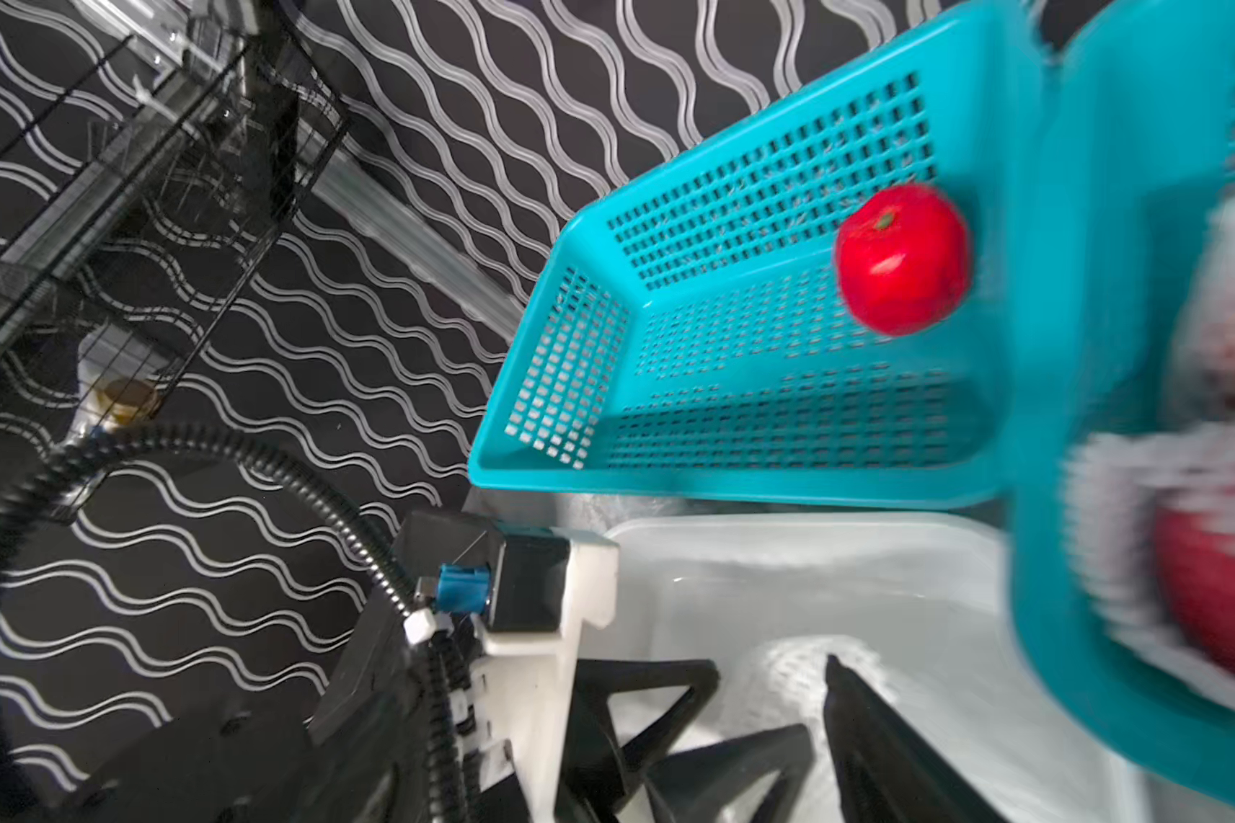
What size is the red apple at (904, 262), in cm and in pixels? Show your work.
Real size ≈ 7.7 cm
Edge pixels: (872, 197), (935, 323)
Size in pixels = √((935 - 872)² + (323 - 197)²) = 141 px
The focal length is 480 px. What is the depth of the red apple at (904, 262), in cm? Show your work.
Distance from the camera = focal length × real size / size in pixels = 480 × 7.7 / 141 = 26.2 cm
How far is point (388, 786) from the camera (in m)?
0.081
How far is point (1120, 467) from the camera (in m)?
0.124
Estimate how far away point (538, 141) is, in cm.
44.1
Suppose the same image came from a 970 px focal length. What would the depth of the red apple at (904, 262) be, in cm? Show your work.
Distance from the camera = focal length × real size / size in pixels = 970 × 7.7 / 141 = 53.0 cm
